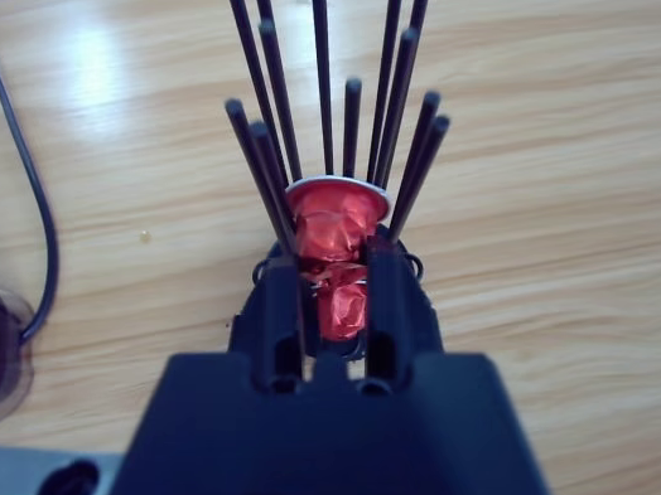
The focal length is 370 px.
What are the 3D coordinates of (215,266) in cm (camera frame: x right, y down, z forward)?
(-8.6, 1.4, 27.8)

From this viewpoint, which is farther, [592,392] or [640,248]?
[640,248]

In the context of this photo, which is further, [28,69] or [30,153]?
[28,69]

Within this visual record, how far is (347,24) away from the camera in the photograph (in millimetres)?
364

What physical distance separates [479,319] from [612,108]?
0.233 metres

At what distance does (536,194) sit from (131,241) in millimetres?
319

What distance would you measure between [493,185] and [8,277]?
0.379m

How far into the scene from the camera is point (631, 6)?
1.246 ft

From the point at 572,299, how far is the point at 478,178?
11.5cm

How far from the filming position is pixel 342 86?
339 millimetres

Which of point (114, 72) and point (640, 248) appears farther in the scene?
point (114, 72)

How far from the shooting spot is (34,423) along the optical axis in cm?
23.8

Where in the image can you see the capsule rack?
(329, 136)

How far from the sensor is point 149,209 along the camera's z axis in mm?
294

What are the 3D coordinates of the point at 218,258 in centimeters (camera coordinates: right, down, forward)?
(-8.4, 0.9, 28.1)

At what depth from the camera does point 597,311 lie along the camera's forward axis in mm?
270

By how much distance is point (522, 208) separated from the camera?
11.76 inches

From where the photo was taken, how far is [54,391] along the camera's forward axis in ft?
0.807
